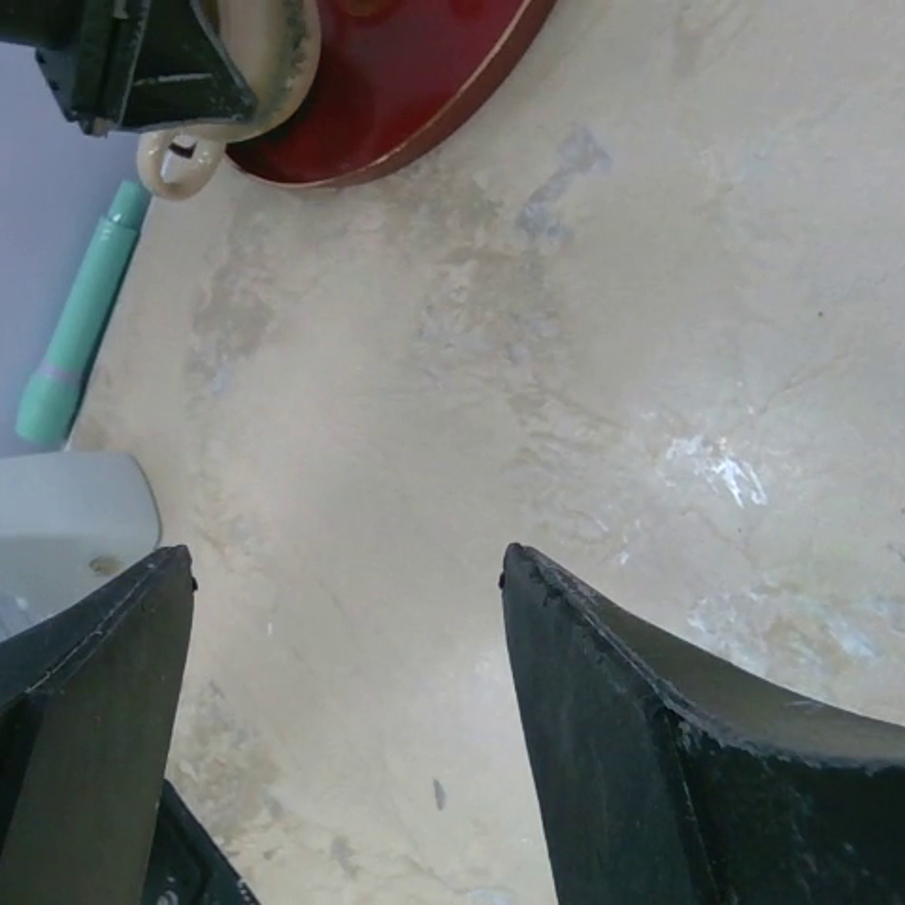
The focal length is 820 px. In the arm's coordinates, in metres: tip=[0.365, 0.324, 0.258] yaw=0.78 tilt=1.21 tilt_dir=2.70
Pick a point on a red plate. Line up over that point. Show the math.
Red plate: at (419, 55)
Going straight down, the gripper lands at: (750, 648)
Error right in the image ≈ -0.126 m
Error up in the image ≈ 0.331 m
Image right, in the arm's axes = (cos(yaw), sin(yaw)) = (cos(0.78), sin(0.78)) = (0.711, 0.703)
Image up, in the arm's axes = (-sin(yaw), cos(yaw)) = (-0.703, 0.711)
Move = error right × image right + error up × image up = -0.126 × (0.711, 0.703) + 0.331 × (-0.703, 0.711) = (-0.322, 0.147) m
Target = tip + move = (0.365, 0.324) + (-0.322, 0.147) = (0.043, 0.471) m
Distance to move = √((-0.322)² + 0.147²) = 0.354 m
Lined up already (within 0.02 m)? 0.354 ≥ 0.02, so no
